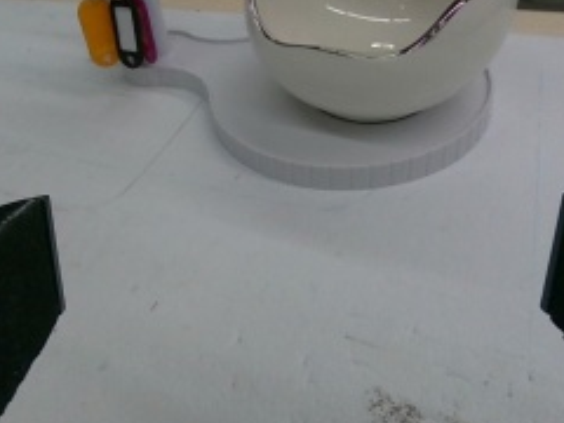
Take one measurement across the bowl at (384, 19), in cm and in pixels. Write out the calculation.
Actual span: about 12.0 cm
Edge pixels: (247, 17), (508, 17)
Span in the image = 508 - 247 = 261 px
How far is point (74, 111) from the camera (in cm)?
35.3
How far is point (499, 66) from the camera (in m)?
0.325
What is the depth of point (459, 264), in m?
0.221
